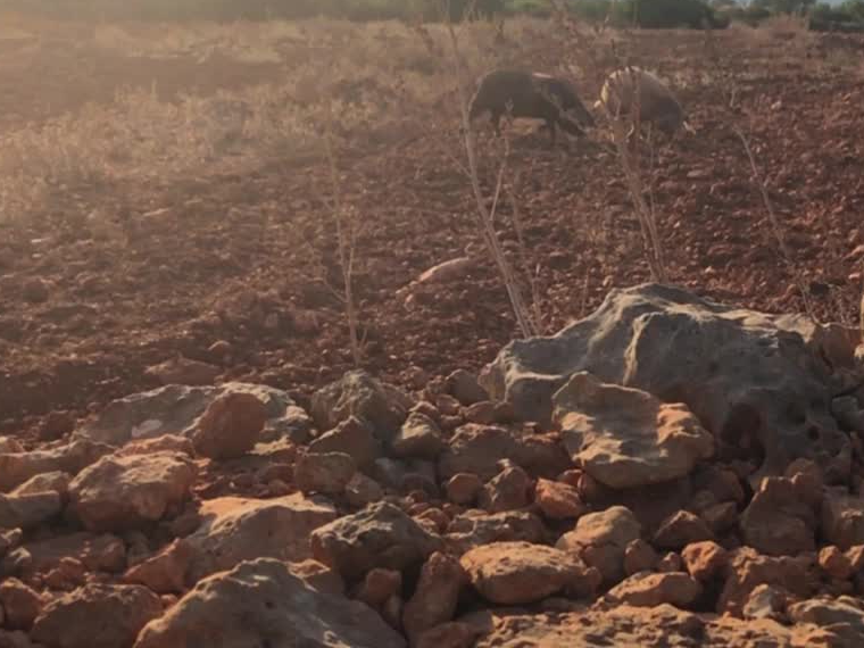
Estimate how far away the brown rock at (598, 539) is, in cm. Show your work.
Edge pixels: (563, 533), (623, 576)
Real size ≈ 13.2 cm
Size in the image = √((623 - 563)² + (576 - 533)²) = 74 px
Focal length ≈ 1260 px
Distance from the camera = focal length · real size / size in the image = 1260 · 13.2 / 74 = 224.8 cm
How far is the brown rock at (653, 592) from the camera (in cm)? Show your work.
Edge pixels: (609, 590), (701, 592)
Real size ≈ 15.4 cm
Size in the image = √((701 - 609)² + (592 - 590)²) = 92 px
Distance from the camera = focal length · real size / size in the image = 1260 · 15.4 / 92 = 210.9 cm
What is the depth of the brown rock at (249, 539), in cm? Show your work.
Edge pixels: (183, 544), (338, 513)
Real size ≈ 28.5 cm
Size in the image = √((338 - 183)² + (544 - 513)²) = 158 px
Distance from the camera = focal length · real size / size in the image = 1260 · 28.5 / 158 = 227.3 cm
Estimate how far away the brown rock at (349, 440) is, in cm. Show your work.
Edge pixels: (314, 438), (379, 456)
Real size ≈ 14.4 cm
Size in the image = √((379 - 314)² + (456 - 438)²) = 67 px
Distance from the camera = focal length · real size / size in the image = 1260 · 14.4 / 67 = 270.8 cm
